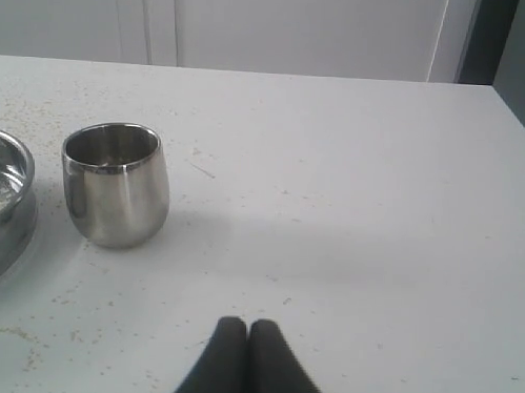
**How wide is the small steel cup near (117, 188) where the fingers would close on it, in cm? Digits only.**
7.6

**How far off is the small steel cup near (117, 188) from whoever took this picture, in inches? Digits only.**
14.8

